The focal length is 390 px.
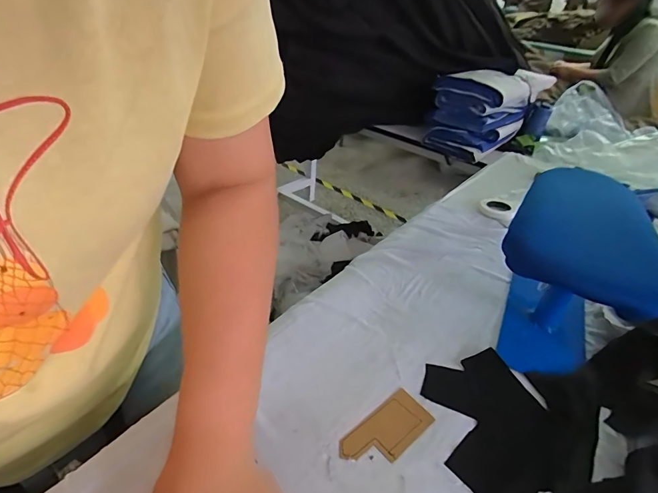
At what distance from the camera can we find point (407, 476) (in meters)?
0.311

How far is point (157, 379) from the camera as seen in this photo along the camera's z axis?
0.462m

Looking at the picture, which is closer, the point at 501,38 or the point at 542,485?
the point at 542,485

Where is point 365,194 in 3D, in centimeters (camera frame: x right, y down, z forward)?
(23.8, -34.4, 260.4)

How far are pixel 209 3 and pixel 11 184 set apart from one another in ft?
0.408

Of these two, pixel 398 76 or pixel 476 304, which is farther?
pixel 398 76

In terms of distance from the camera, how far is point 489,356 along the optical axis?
0.412 meters

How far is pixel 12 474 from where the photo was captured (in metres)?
0.330

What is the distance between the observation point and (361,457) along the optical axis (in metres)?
0.321

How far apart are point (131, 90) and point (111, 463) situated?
0.924 ft

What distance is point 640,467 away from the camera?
31.4cm

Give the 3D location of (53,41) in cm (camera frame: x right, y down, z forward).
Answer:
(-10.8, -8.0, 15.4)

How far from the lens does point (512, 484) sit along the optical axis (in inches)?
12.31

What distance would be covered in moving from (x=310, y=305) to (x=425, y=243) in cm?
21.3

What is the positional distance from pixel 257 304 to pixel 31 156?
0.166 meters

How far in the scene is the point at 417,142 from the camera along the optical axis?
112.4 cm

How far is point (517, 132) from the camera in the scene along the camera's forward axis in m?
1.185

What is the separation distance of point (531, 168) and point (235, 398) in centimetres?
82.4

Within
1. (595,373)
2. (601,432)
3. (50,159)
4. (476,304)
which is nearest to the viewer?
(50,159)

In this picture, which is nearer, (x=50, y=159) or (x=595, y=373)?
(x=50, y=159)

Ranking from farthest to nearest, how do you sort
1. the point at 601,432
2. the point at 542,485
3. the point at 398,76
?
the point at 398,76 > the point at 601,432 > the point at 542,485

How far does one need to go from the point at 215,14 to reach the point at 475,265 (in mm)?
454

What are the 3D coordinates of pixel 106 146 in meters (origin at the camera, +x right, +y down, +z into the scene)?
(-0.104, -0.047, 0.184)
